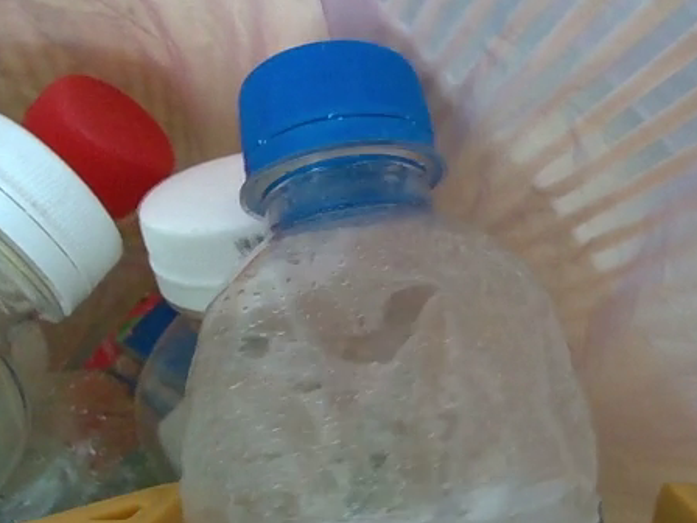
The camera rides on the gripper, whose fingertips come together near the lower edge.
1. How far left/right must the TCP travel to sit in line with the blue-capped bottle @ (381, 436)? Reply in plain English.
For the blue-capped bottle @ (381, 436): 5 mm left.
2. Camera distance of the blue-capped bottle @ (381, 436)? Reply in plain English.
67 mm.
